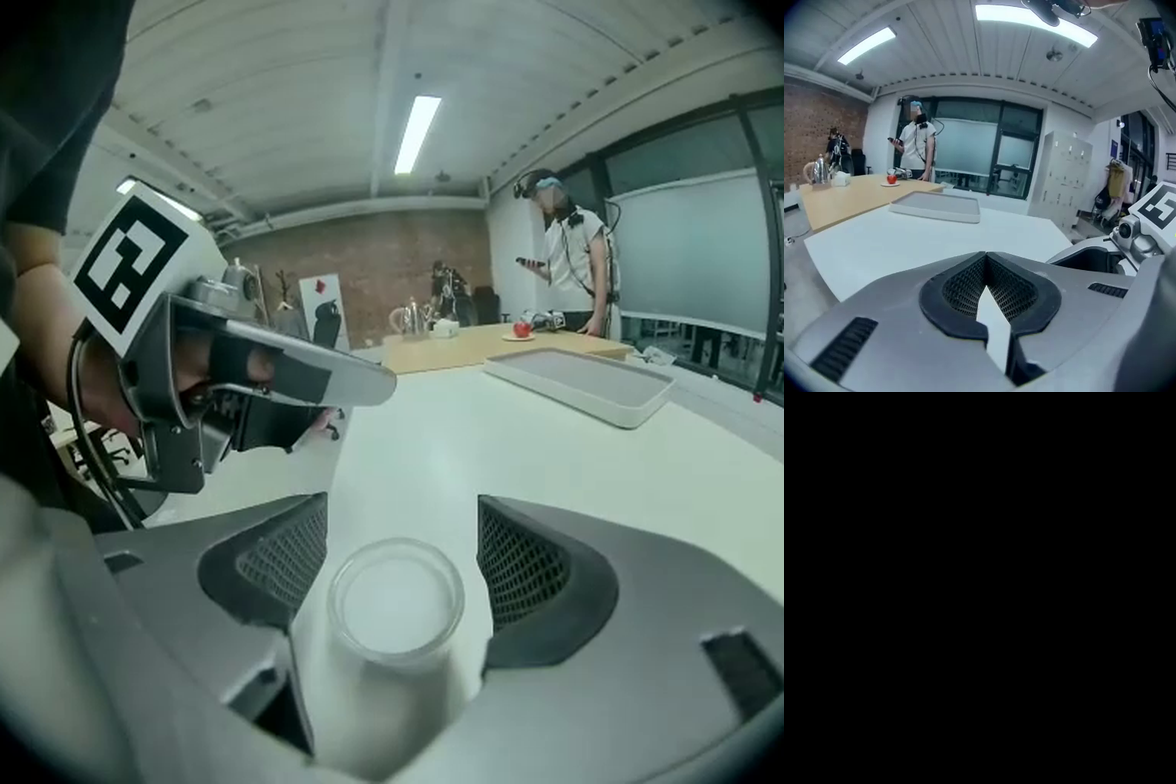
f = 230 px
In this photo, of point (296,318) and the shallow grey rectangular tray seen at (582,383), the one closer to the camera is the shallow grey rectangular tray seen at (582,383).
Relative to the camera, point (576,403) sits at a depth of 0.32 metres.
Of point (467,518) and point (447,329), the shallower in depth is point (467,518).
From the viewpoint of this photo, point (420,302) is 3.59 metres away.
